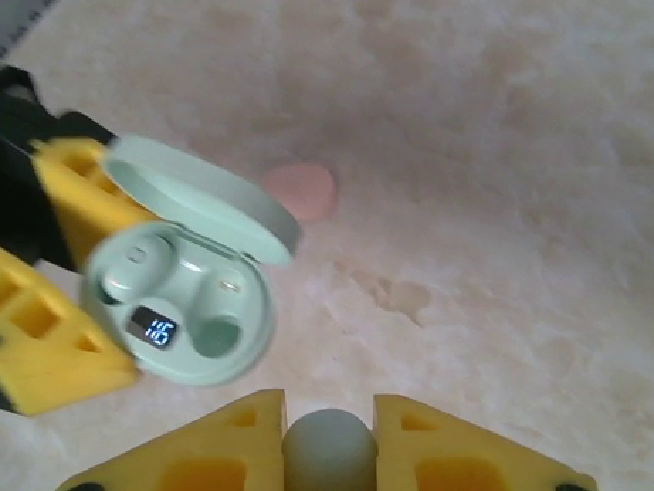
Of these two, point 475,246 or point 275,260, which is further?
point 475,246

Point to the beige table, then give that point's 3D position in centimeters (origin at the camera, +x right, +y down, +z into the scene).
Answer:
(556, 151), at (17.1, -7.0, 41.0)

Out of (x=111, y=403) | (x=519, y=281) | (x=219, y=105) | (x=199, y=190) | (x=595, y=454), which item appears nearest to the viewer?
(x=199, y=190)

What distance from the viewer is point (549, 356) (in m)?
0.360

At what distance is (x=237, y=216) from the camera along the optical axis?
0.452 ft

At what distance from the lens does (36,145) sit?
6.83 inches

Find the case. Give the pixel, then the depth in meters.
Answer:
(180, 305), 0.157 meters

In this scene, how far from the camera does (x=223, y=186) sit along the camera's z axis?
13.5 cm

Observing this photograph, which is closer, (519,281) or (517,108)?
(519,281)

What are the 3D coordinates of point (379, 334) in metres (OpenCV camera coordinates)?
(0.036, 0.061, 0.391)

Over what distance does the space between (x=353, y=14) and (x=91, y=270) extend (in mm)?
417

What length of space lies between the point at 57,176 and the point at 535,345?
11.95 inches

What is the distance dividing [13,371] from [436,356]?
282 millimetres

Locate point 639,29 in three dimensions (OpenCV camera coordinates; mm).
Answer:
(249, -172, 431)

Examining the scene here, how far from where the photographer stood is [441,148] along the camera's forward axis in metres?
0.433

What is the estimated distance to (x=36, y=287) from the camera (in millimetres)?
152

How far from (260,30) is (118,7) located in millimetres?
179

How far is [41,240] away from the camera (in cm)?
20.6

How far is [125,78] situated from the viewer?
0.542 m
